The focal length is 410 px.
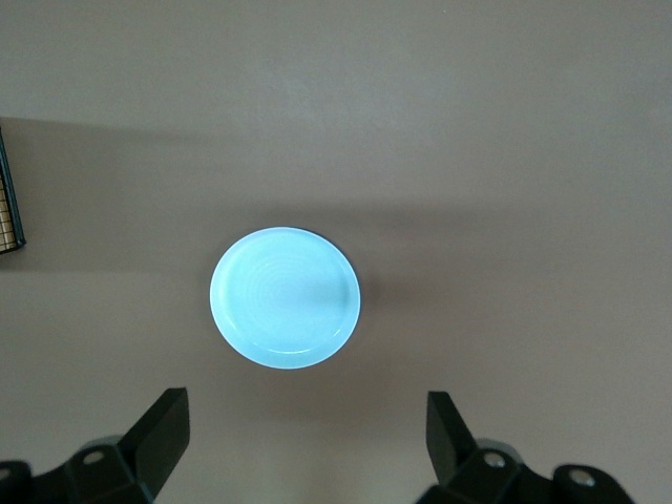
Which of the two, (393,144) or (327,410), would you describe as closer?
(393,144)

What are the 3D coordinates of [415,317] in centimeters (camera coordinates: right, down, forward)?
(9.8, 8.2, 52.1)

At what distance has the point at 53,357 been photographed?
21.40 inches

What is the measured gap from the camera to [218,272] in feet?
1.641

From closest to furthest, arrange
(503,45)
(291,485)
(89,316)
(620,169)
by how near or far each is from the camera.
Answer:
(503,45)
(620,169)
(89,316)
(291,485)

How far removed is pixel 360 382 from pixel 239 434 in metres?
0.188

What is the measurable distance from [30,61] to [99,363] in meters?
0.377

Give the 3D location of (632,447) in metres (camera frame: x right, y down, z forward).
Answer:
(0.411, 0.272, 0.564)

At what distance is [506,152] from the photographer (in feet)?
1.539

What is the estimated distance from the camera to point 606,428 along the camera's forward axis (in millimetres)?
557

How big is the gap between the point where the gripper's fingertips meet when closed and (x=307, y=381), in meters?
0.401

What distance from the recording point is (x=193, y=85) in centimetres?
45.7

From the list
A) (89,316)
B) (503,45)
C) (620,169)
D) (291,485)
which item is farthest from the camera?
(291,485)

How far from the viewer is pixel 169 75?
1.491ft

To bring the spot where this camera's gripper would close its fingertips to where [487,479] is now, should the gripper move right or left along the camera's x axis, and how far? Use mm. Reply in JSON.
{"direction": "right", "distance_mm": 47}

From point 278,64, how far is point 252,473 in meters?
0.548

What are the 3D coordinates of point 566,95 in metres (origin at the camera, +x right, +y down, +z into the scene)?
(0.256, -0.178, 0.453)

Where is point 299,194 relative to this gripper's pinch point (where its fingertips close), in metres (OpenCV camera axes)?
(-0.036, -0.130, 0.322)

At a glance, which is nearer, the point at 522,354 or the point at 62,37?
the point at 62,37

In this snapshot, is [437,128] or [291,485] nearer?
[437,128]

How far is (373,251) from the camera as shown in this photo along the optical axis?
19.73 inches

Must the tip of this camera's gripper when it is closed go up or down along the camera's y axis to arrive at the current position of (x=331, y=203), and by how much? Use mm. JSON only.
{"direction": "up", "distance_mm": 120}

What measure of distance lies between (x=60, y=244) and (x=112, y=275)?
0.074m

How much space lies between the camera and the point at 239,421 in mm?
564

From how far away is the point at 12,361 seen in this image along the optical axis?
0.545 meters

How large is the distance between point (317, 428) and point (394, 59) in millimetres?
483

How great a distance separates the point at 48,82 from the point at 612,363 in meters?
0.776
